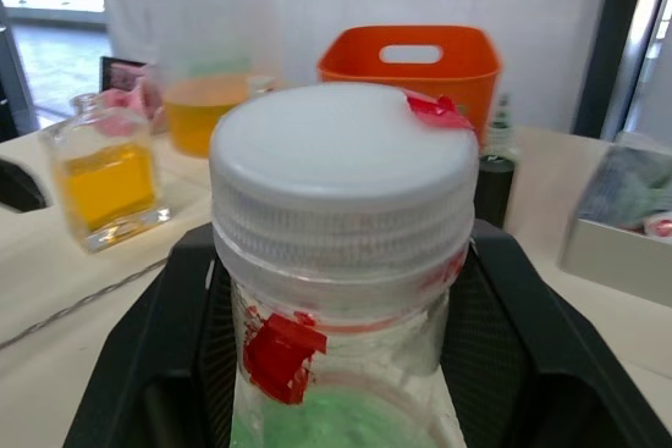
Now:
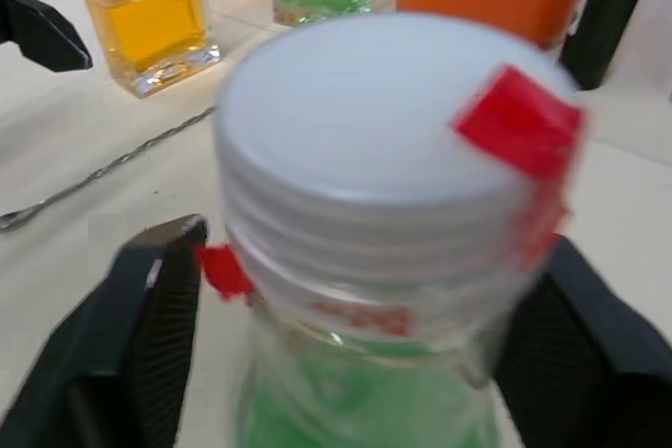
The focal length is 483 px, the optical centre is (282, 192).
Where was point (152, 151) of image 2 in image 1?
[89, 307]
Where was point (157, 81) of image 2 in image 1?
[109, 238]
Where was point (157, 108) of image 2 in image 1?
[103, 263]
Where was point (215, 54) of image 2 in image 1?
[165, 213]
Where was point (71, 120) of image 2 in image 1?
[24, 273]
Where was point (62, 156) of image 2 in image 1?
[7, 309]
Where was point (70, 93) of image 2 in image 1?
[29, 246]
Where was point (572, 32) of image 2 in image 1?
hidden
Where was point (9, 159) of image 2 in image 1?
out of view
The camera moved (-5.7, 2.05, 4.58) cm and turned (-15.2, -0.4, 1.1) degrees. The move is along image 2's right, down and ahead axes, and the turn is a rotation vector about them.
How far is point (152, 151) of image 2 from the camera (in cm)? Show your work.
Match in image 1: (89, 307)
Lens distortion: small
Corrected for the turn = (89, 307) rotated by (15.2, 0.4, -1.1) degrees = (99, 180)
Shift in x = 99 - 152 = -53 px
Pixels from centre = 99 - 282 = -183 px
Depth = (focal length * move right - pixels from centre * move ahead) / shift = (483 * (-5.7) - (-183) * 4.58) / (-53) = (-2753.1 - (-838.14)) / (-53) = -1914.96 / (-53) = 36.1 cm
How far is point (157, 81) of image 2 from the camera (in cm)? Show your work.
Match in image 1: (109, 238)
Lens distortion: small
Corrected for the turn = (109, 238) rotated by (15.2, 0.4, -1.1) degrees = (111, 112)
Shift in x = 111 - 157 = -46 px
Pixels from centre = 111 - 282 = -171 px
Depth = (focal length * move right - pixels from centre * move ahead) / shift = (483 * (-5.7) - (-171) * 4.58) / (-46) = (-2753.1 - (-783.18)) / (-46) = -1969.92 / (-46) = 42.8 cm
